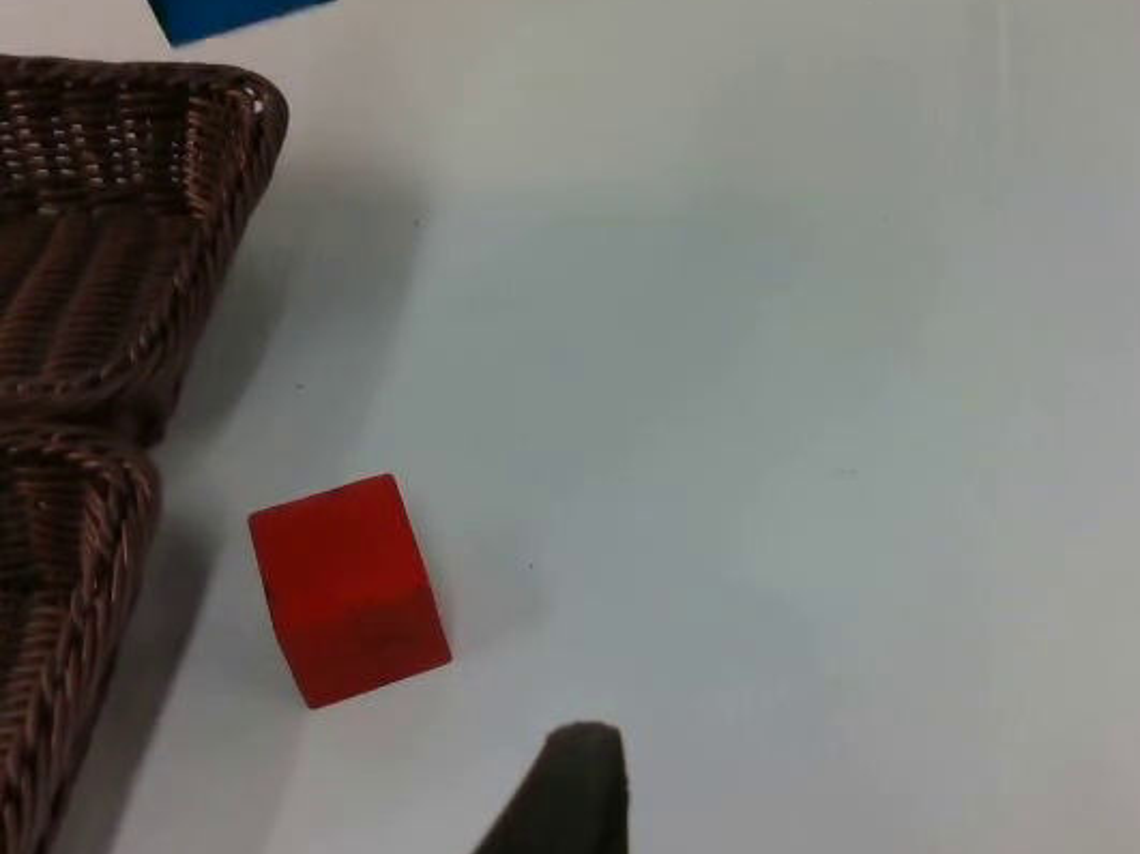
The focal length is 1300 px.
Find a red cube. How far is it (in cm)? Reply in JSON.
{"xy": [348, 589], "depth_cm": 40.1}
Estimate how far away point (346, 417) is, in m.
0.512
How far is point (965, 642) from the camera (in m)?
0.439
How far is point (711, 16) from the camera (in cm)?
69.1
